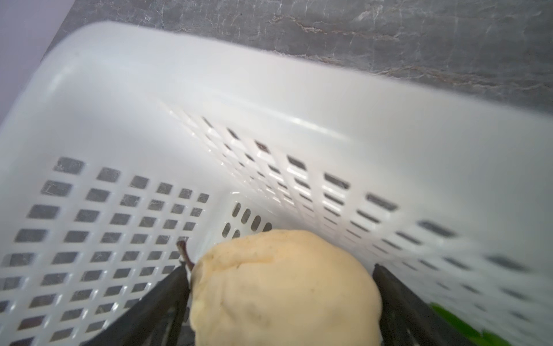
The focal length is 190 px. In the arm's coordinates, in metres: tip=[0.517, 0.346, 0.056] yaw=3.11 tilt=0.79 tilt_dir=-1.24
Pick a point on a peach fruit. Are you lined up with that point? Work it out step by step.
Peach fruit: pixel (281, 293)
Going straight down, the gripper lands at: (277, 277)
Error right in the image ≈ 0.010 m
Error up in the image ≈ 0.001 m
Image right, in the arm's axes = (cos(yaw), sin(yaw)) = (cos(3.11), sin(3.11)) = (-1.000, 0.032)
Image up, in the arm's axes = (-sin(yaw), cos(yaw)) = (-0.032, -1.000)
Move = error right · image right + error up · image up = 0.010 · (-1.000, 0.032) + 0.001 · (-0.032, -1.000) = (-0.010, -0.001) m
Goal = tip + move = (0.517, 0.346) + (-0.010, -0.001) = (0.507, 0.345) m
Distance to move = √((-0.010)² + (-0.001)²) = 0.010 m
Lined up (within 0.02 m)? 0.010 < 0.02, so yes
